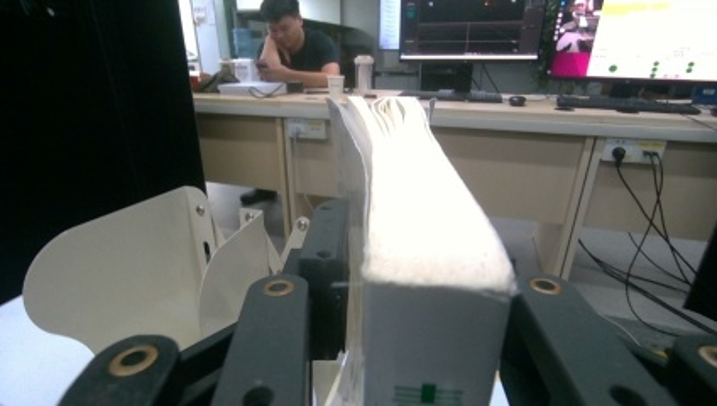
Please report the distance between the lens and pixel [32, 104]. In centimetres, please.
110 cm
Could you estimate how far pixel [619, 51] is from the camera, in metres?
1.43 m
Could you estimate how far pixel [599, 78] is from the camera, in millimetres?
1503 mm
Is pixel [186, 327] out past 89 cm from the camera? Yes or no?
No
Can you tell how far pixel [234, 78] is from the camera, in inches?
75 in
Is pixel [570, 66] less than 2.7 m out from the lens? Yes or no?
Yes
